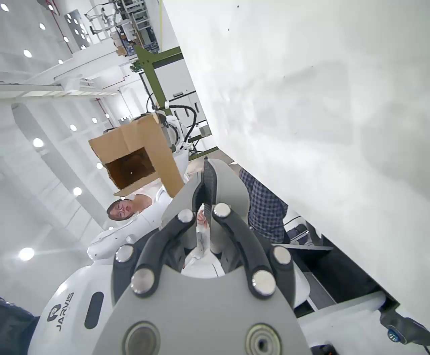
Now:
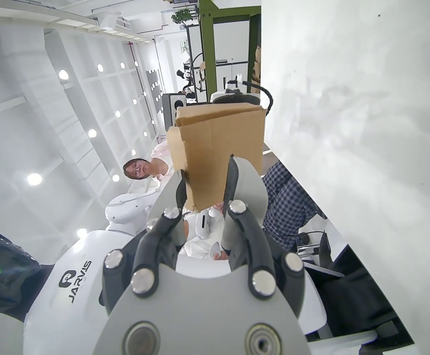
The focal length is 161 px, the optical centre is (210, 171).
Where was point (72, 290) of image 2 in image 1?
[59, 320]
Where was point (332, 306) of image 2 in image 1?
[333, 282]
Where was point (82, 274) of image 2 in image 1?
[66, 305]
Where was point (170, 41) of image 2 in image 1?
[134, 88]
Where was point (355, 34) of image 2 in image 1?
[223, 48]
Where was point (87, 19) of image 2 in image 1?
[51, 87]
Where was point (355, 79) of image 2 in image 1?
[236, 79]
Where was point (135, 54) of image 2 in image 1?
[105, 108]
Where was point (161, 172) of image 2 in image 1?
[146, 206]
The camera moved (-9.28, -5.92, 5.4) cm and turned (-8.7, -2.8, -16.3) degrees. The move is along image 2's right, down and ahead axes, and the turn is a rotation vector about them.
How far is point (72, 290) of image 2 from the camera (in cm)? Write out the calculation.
Match in image 1: (59, 320)
Lens distortion: too large to triangulate
Depth by eye ≈ 25.7 cm
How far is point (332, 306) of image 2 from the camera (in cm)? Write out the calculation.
Match in image 1: (333, 282)
Lens distortion: too large to triangulate
Depth by eye ≈ 53.0 cm
